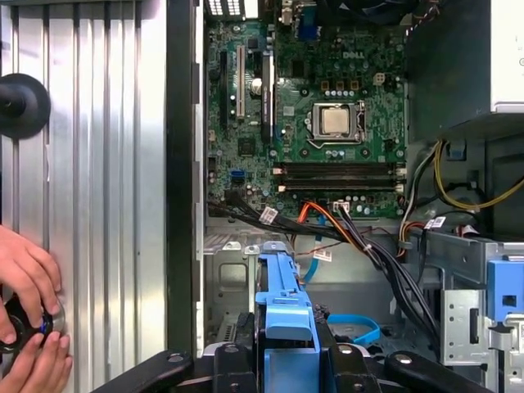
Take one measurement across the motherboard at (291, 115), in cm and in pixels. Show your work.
Actual span ~ 24.3 cm
Endpoints: (208, 115), (404, 115)
Apparent span = 404 - 208 = 196 px
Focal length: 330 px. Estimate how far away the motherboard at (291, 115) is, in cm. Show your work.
Distance from the camera = focal length * actual span / apparent span = 330 * 24.3 / 196 = 40.9 cm
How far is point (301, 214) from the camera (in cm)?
36.1
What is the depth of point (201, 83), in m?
0.250
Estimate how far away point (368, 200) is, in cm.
39.4
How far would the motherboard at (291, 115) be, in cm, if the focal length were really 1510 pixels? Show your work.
Distance from the camera = focal length * actual span / apparent span = 1510 * 24.3 / 196 = 187.2 cm
